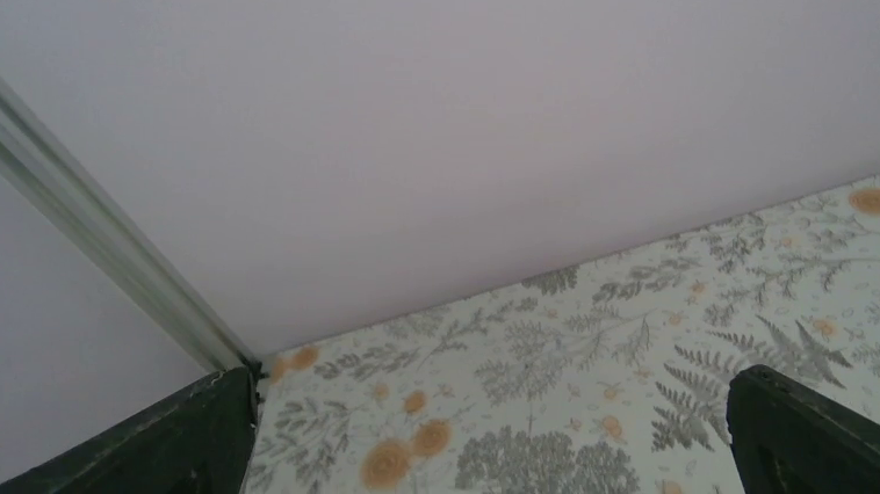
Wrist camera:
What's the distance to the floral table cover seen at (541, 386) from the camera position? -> Estimated at 0.409 meters.
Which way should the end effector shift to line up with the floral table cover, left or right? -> Looks like right.
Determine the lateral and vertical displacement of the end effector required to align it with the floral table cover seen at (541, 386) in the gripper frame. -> You'd move 0.045 meters to the right and 0.229 meters down.
